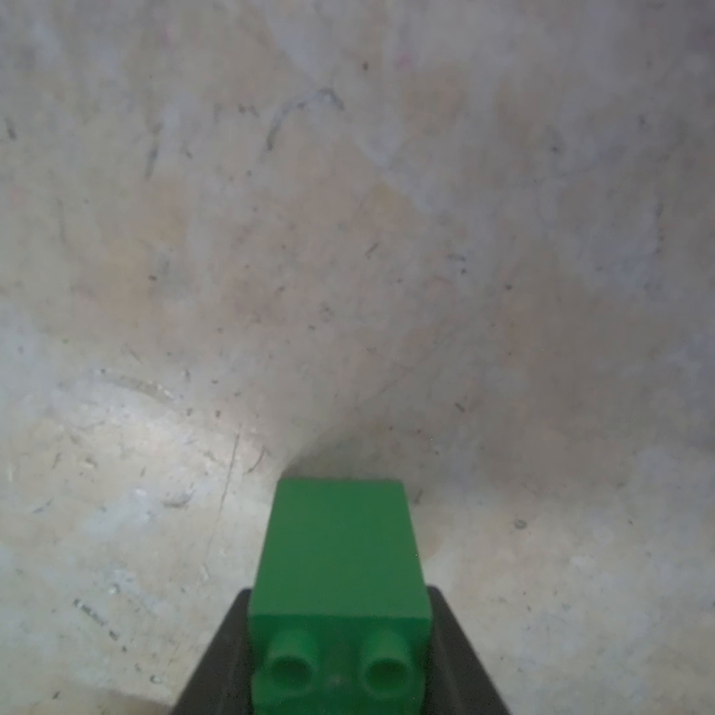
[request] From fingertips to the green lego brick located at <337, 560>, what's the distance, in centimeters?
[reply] 1.5 centimeters from the fingertips.
